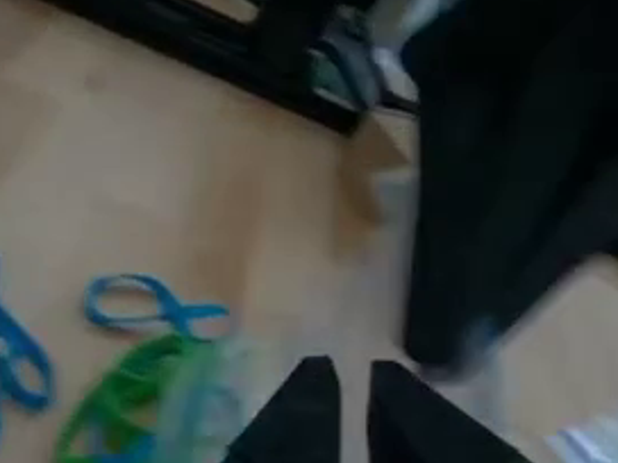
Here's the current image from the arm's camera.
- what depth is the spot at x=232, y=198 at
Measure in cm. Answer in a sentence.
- The estimated depth of the spot at x=232, y=198 from the camera is 43.3 cm.
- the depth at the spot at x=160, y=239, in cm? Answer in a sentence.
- The spot at x=160, y=239 lies at roughly 37.5 cm from the camera.
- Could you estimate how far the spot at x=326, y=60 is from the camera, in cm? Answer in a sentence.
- From the lens, the spot at x=326, y=60 is about 58.9 cm away.
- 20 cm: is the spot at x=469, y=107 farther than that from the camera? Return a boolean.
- false
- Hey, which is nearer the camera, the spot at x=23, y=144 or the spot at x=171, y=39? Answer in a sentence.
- When the spot at x=23, y=144 and the spot at x=171, y=39 are compared by distance to the camera, the closer is the spot at x=23, y=144.
